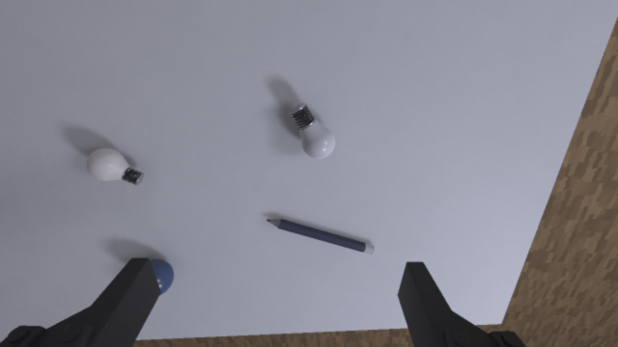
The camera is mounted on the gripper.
Compute the depth of the bulb near (312,133) in camera coordinates. Use cm. Just the number.
=> 23.1
the point at (400,119) or the marker near (323,235) nearer to camera
=> point at (400,119)
From where this photo was taken, how far away is the point at (50,282) (cm)? Just the number.
=> 36.1
Distance of the bulb near (312,133) relative to the point at (605,230) (cm)? Just the number.
=> 174.0
